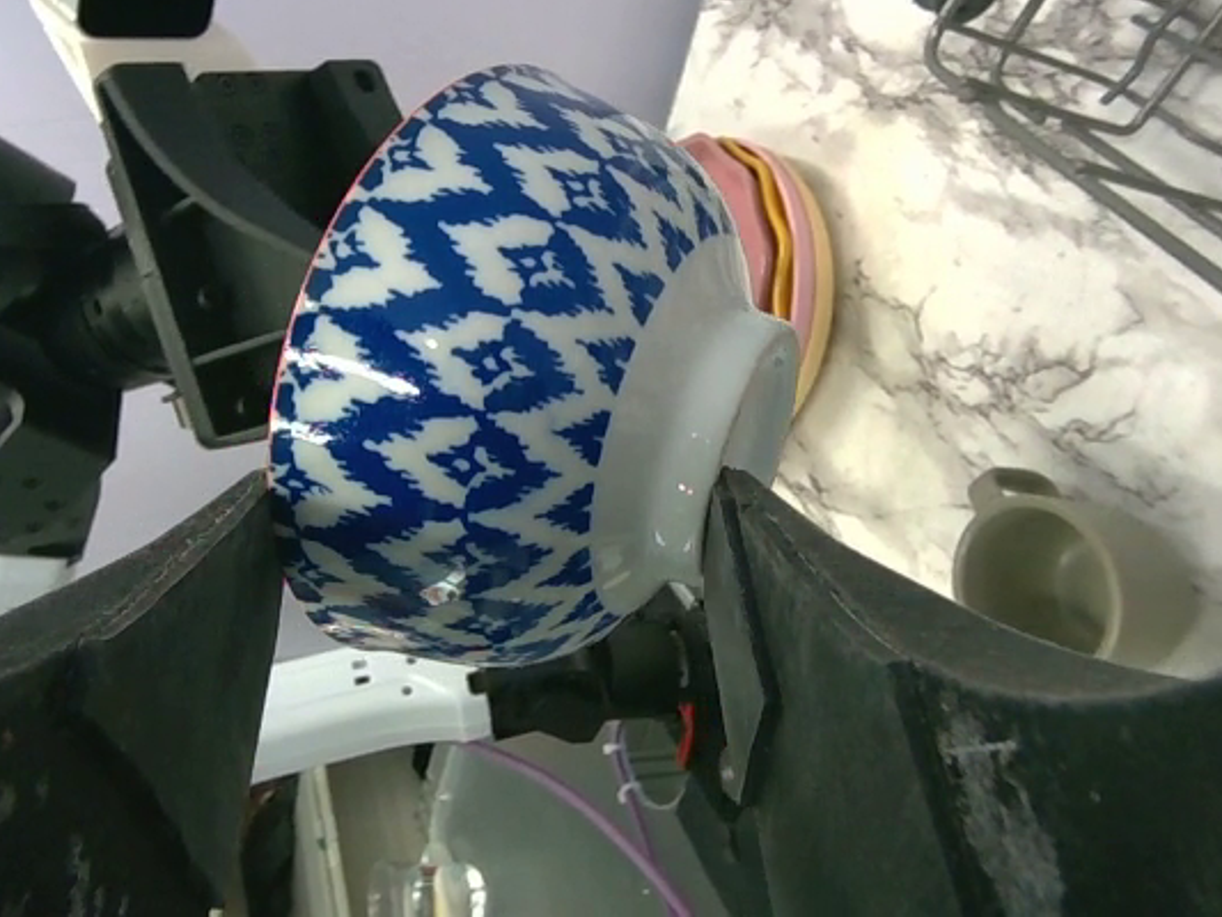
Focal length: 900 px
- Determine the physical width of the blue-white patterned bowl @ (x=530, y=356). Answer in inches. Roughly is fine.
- Around 3 in.
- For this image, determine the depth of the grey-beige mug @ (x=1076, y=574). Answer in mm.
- Around 344 mm.
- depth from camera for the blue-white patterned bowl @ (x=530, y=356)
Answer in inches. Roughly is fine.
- Around 5 in.
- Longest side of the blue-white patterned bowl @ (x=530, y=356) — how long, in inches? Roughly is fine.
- Around 4 in.
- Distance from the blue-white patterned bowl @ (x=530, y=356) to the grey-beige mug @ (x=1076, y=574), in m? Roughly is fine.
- Around 0.31 m.
